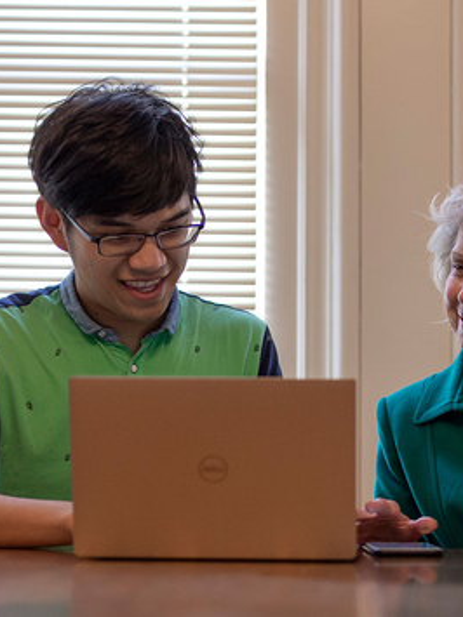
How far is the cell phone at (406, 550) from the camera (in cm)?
147.1
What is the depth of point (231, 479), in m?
1.33
